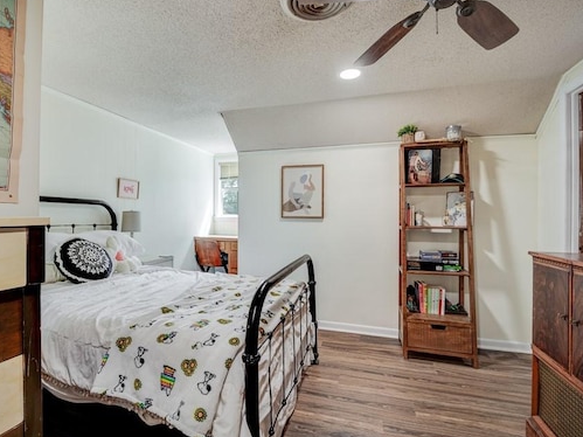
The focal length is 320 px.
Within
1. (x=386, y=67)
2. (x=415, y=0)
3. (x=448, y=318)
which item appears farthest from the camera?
(x=448, y=318)

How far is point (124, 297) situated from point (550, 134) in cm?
365

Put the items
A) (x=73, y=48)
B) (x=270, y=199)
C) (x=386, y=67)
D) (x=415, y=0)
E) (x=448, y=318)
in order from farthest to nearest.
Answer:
(x=270, y=199)
(x=448, y=318)
(x=386, y=67)
(x=73, y=48)
(x=415, y=0)

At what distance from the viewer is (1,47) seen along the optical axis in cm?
123

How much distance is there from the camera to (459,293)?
3.41 metres

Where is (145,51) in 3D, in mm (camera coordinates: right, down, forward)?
(-1004, -1140, 2065)

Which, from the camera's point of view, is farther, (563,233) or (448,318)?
(448,318)

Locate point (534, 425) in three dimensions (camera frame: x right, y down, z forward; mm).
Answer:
(1330, 1144, 1894)

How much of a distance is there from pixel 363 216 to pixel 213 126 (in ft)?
7.20

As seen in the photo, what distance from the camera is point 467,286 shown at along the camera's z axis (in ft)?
10.9

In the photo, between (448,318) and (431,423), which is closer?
(431,423)

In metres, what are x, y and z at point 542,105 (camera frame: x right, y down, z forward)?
(2.19, -0.99, 2.96)

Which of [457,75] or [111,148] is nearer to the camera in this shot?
[457,75]

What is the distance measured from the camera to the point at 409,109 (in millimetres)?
3153

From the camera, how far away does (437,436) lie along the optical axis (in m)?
1.99

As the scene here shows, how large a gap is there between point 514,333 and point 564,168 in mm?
1747

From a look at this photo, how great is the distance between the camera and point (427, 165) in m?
3.24

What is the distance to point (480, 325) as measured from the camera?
341cm

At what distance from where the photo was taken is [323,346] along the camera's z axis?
3.25 meters

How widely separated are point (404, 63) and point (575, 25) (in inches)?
35.5

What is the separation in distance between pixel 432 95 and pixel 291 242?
6.94ft

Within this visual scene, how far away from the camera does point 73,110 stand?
2934mm

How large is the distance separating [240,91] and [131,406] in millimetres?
2467
